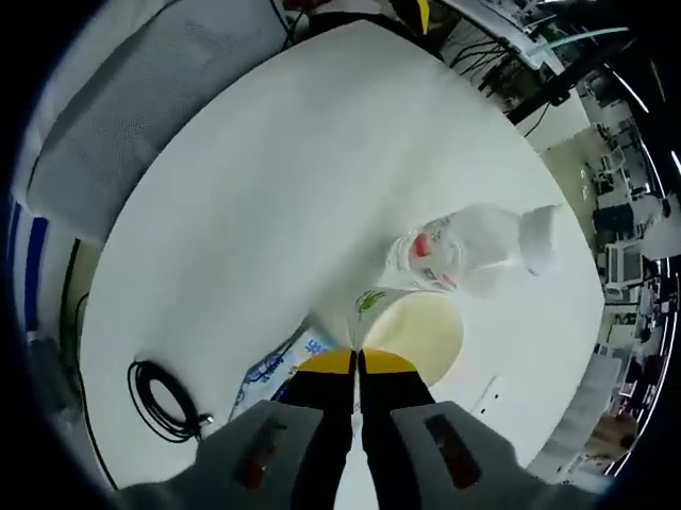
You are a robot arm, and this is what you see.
Question: Guess how far the spot at pixel 460,179 is from the lens.
(A) 15.7 cm (B) 26.9 cm
Answer: B

Question: Depth to the spot at pixel 482,209, please.
(A) 50.4 cm (B) 23.8 cm (C) 11.3 cm (D) 5.3 cm
Answer: C

Question: what depth is the spot at pixel 508,262 at
(A) 9.4 cm (B) 5.5 cm
Answer: A

Question: I'd like the distance from the camera to the spot at pixel 286,186.
(A) 11.4 cm (B) 22.0 cm
Answer: B

Question: At what distance from the camera does the spot at pixel 299,149 appear?
(A) 53.0 cm (B) 22.8 cm (C) 80.8 cm (D) 34.7 cm
Answer: B

